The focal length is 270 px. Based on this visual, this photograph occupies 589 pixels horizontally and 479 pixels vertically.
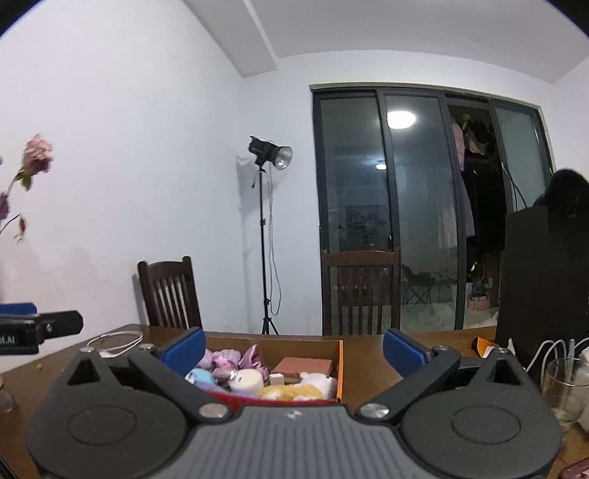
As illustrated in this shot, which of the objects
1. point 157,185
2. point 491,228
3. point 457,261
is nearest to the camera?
point 157,185

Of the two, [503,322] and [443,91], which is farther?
[443,91]

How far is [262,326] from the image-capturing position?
2.021 m

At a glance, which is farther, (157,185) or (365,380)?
(157,185)

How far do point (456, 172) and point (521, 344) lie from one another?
6.361 feet

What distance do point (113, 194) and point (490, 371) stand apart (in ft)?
3.622

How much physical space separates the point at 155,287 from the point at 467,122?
125.30 inches

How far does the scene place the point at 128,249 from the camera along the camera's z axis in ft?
3.049

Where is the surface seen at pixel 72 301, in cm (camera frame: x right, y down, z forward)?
(-70.3, 11.0, 64.7)

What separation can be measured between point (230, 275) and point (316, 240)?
68.9 centimetres

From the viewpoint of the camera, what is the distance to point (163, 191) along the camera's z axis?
115.4 cm

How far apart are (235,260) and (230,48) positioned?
1.715 meters

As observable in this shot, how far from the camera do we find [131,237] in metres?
0.949

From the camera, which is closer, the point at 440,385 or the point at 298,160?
the point at 440,385

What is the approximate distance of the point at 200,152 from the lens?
1477 mm

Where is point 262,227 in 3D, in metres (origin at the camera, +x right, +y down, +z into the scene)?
(-0.236, -0.276, 1.925)

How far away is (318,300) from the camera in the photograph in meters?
2.089

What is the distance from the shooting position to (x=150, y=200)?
3.490 ft

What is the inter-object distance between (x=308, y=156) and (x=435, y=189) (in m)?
1.070

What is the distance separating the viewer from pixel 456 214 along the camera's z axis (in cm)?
192.6

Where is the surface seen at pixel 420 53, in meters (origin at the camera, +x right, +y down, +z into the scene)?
(1.134, -1.931, 1.732)

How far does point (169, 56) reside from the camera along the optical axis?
1.015 meters

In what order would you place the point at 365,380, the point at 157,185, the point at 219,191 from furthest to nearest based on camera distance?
the point at 219,191
the point at 157,185
the point at 365,380
